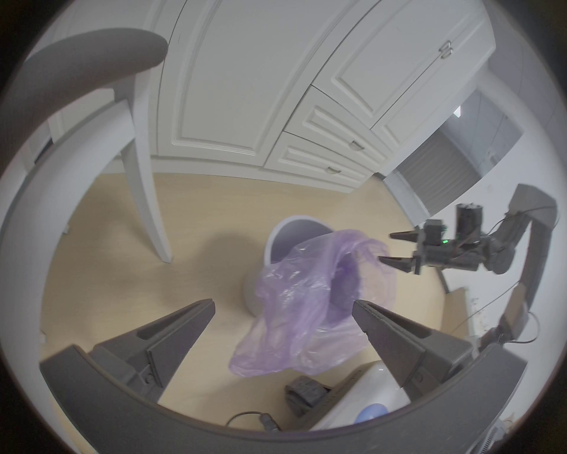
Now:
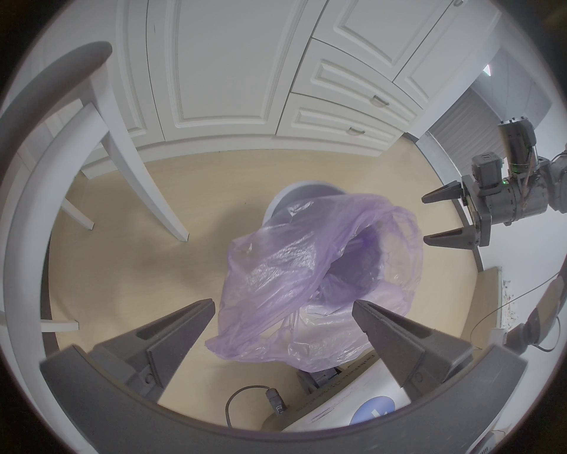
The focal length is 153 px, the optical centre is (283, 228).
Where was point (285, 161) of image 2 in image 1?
[268, 192]
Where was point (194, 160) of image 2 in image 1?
[181, 179]
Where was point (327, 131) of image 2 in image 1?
[309, 169]
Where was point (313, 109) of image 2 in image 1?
[300, 148]
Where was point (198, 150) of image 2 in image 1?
[187, 171]
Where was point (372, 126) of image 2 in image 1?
[348, 166]
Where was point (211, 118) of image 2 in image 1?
[206, 142]
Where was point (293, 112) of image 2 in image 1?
[282, 149]
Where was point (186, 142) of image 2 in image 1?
[177, 160]
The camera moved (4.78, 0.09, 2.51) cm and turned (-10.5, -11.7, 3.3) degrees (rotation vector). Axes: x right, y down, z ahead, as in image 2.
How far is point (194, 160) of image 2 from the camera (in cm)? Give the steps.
In image 1: (181, 179)
Lens distortion: too large to triangulate
Depth by eye ~ 49.5 cm
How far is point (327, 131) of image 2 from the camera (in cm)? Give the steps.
In image 1: (309, 169)
Lens distortion: too large to triangulate
Depth by eye ~ 59.9 cm
